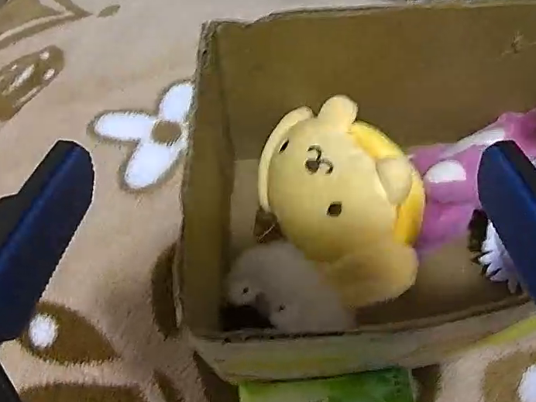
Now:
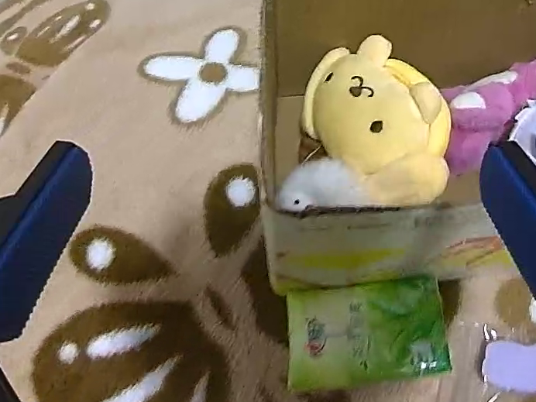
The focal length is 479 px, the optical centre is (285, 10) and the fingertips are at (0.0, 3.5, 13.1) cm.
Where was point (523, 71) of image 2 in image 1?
[512, 126]
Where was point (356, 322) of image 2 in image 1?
out of view
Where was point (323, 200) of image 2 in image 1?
[274, 290]
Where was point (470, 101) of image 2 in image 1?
[447, 172]
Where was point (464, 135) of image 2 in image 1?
[441, 209]
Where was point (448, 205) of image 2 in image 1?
[417, 306]
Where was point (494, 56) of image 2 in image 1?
[479, 107]
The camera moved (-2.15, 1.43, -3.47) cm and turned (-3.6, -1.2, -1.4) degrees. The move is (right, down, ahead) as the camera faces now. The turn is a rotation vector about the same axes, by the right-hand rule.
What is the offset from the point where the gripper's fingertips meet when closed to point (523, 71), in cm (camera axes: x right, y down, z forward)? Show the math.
In image 1: (512, 126)
Lens distortion: too large to triangulate
Estimated depth ≈ 26.8 cm
Right of the camera ≈ 14.7 cm
Down from the camera ≈ 3.8 cm
From the fingertips = (right, down, depth) - fingertips = (14.7, 3.8, 26.8) - (0.0, 3.5, 13.1) = (14.7, 0.3, 13.7) cm
Would the fingertips close on that exact spot? no
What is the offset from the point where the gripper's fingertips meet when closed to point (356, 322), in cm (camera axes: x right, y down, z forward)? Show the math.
In image 1: out of view, so can't triangulate
Estimated depth ≈ 18.7 cm
Right of the camera ≈ 3.3 cm
Down from the camera ≈ 14.6 cm
From the fingertips = (right, down, depth) - fingertips = (3.3, 14.6, 18.7) - (0.0, 3.5, 13.1) = (3.3, 11.1, 5.6) cm
Would the fingertips close on that exact spot? no
